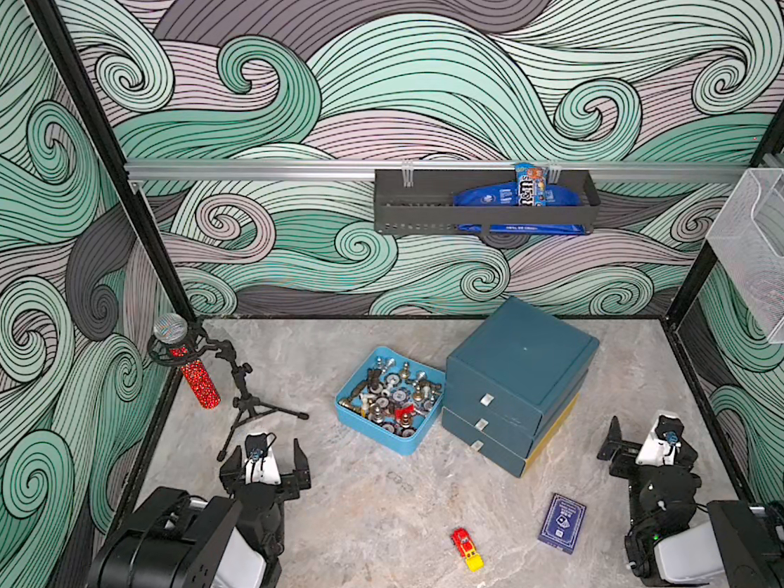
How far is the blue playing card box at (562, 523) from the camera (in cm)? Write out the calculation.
Endpoints: (555, 548), (569, 498)
Real size ≈ 9.2 cm
Apparent size = √((569 − 555)² + (548 − 498)²) = 52 px
Focal length ≈ 510 px
Depth = focal length × real size / apparent size = 510 × 9.2 / 52 = 90.2 cm
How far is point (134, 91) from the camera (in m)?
0.88
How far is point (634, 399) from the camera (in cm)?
108.5
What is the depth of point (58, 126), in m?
0.83
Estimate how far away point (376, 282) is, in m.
1.20
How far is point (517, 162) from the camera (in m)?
0.97
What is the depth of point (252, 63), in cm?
84.7
